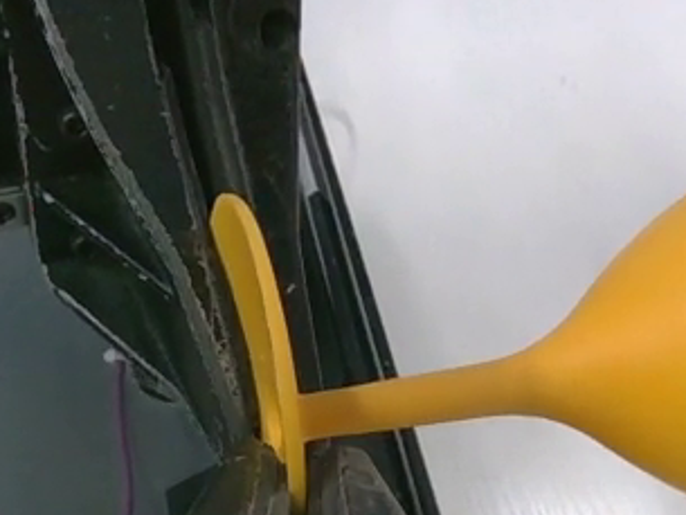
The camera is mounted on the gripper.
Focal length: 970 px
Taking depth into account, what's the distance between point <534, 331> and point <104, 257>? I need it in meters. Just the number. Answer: 0.285
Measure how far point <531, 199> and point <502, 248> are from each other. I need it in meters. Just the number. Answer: 0.029
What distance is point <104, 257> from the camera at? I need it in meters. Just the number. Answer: 0.212
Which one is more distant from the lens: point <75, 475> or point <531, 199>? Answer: point <75, 475>
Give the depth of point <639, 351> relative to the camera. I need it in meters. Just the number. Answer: 0.167
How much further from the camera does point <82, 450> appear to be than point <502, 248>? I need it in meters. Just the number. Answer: 0.092
